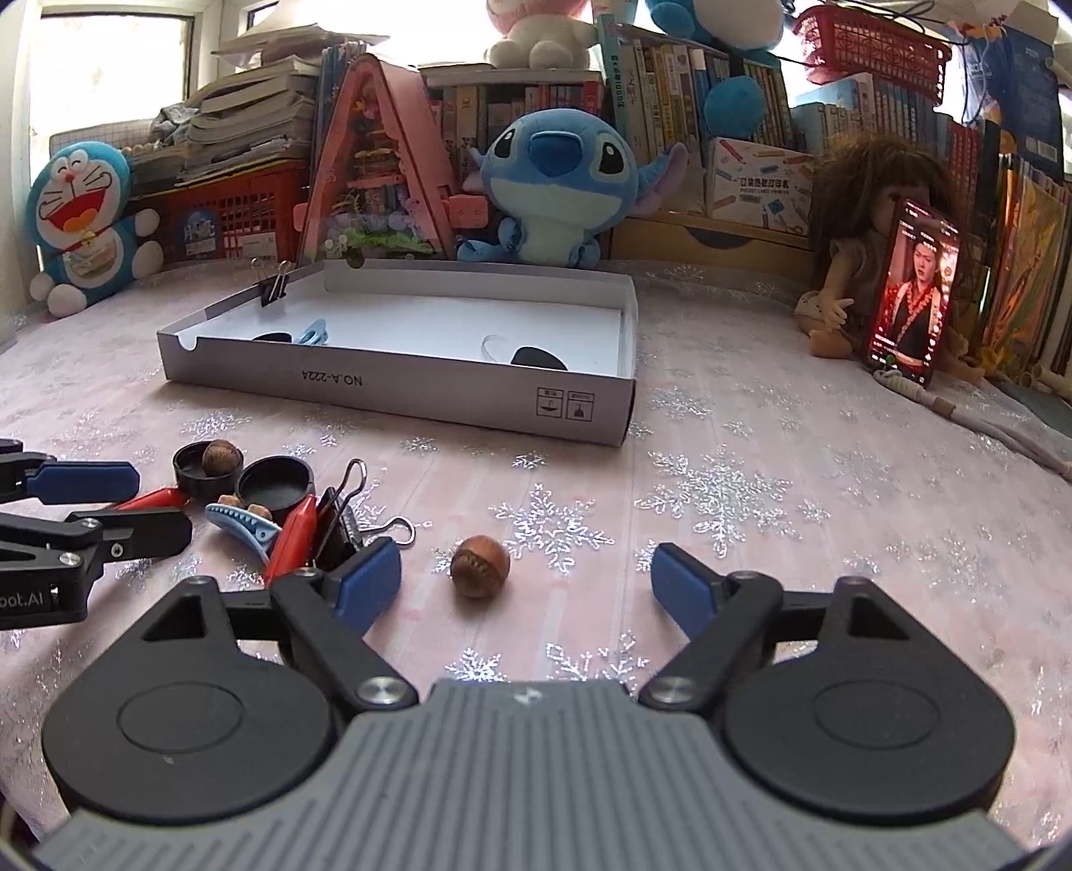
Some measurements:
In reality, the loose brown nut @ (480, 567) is 1.9 cm wide.
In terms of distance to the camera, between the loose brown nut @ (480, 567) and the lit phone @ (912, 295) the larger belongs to the lit phone.
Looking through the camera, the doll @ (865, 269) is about 38.4 cm away.
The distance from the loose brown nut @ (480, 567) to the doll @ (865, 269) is 45.4 cm.
